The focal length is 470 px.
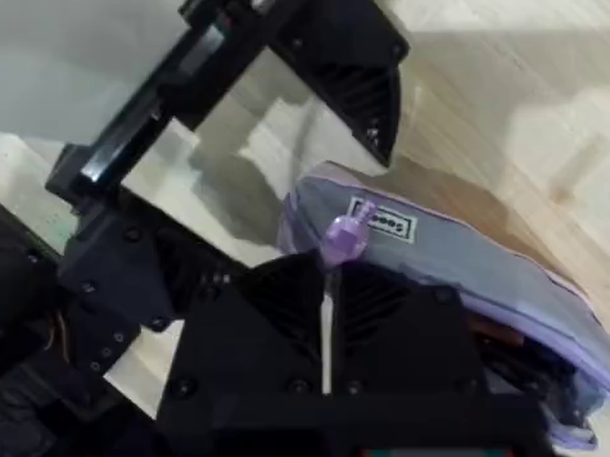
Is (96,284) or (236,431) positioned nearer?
(236,431)

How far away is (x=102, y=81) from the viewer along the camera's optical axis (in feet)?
0.506

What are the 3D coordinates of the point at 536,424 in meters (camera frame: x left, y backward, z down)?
(-0.048, -0.096, 0.041)

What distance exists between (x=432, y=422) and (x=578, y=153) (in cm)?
24.4

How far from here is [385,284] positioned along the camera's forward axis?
157 mm

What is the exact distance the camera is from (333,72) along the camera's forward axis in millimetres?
201

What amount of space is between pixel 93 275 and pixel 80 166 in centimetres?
4.8

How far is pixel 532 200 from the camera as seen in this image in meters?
0.292

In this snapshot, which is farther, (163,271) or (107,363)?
(107,363)

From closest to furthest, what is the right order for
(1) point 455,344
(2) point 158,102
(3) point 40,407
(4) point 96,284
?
(1) point 455,344, (2) point 158,102, (4) point 96,284, (3) point 40,407

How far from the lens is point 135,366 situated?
40.8 centimetres

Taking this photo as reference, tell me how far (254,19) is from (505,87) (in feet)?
0.578

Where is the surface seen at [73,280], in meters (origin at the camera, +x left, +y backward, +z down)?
(0.096, -0.200, 0.022)

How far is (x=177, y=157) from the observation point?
1.115 feet

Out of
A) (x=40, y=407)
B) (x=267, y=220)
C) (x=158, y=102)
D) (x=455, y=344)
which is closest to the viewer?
(x=455, y=344)

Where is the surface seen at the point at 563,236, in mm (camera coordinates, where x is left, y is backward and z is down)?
(-165, -295, 5)

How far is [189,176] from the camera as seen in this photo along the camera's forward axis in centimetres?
34.2

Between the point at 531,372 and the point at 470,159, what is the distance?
0.133 m

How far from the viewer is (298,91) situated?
30.5 centimetres

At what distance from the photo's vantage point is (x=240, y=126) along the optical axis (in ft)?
1.056

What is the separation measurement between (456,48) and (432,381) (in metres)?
0.224

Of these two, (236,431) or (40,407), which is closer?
(236,431)

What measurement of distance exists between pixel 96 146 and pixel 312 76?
90mm
